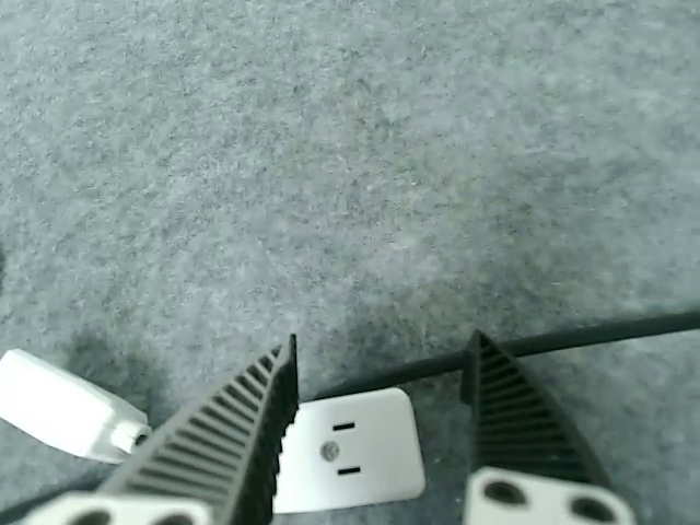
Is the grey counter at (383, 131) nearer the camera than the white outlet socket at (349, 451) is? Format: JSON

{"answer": false}

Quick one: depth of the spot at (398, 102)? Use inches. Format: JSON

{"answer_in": 8.4}

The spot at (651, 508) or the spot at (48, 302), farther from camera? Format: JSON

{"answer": "spot at (48, 302)"}

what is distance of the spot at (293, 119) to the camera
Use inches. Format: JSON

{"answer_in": 8.8}

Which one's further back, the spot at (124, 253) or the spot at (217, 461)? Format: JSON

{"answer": "spot at (124, 253)"}

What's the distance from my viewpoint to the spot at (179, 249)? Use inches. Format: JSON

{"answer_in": 8.1}

